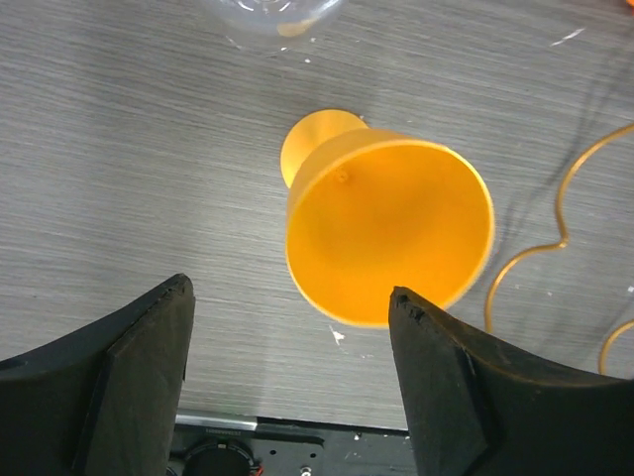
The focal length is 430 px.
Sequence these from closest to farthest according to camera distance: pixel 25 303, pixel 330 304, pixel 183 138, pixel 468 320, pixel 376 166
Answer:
pixel 330 304, pixel 376 166, pixel 183 138, pixel 25 303, pixel 468 320

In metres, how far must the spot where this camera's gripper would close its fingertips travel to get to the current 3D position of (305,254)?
0.043

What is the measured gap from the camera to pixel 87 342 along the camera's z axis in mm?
86

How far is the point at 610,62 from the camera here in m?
0.325

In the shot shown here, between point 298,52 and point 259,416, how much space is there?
0.322 meters

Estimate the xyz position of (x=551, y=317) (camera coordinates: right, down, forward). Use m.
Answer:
(0.219, 0.075, 0.406)

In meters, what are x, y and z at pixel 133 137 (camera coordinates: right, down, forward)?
(-0.131, -0.072, 0.300)

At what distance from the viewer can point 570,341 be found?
1.376ft

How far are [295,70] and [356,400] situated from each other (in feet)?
0.984

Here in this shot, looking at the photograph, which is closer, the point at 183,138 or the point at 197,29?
the point at 197,29

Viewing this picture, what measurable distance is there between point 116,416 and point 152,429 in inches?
0.93

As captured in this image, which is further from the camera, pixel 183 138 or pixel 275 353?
pixel 275 353

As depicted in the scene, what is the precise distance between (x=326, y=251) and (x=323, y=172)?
67mm

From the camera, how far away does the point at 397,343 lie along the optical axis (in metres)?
0.137

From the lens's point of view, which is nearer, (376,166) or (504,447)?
(504,447)

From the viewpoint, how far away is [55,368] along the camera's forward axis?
68 mm

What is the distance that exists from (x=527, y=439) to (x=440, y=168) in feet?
0.454

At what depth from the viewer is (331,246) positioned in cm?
22.6

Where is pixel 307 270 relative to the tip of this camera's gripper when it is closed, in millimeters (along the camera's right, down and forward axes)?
(5, -5, 39)

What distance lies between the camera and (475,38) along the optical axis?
307 mm

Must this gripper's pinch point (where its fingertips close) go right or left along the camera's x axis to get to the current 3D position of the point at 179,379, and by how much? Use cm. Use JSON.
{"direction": "left", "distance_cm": 3.4}

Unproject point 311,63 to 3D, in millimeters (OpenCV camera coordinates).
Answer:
(-4, -121, 299)

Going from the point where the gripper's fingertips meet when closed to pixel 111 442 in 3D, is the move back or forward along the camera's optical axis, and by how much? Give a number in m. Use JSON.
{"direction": "back", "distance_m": 0.067}

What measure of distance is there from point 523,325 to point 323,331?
189 millimetres

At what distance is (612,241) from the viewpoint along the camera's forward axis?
15.09 inches

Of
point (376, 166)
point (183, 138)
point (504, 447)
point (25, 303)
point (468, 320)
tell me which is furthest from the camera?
point (468, 320)

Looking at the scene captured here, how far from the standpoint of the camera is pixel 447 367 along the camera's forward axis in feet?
0.307
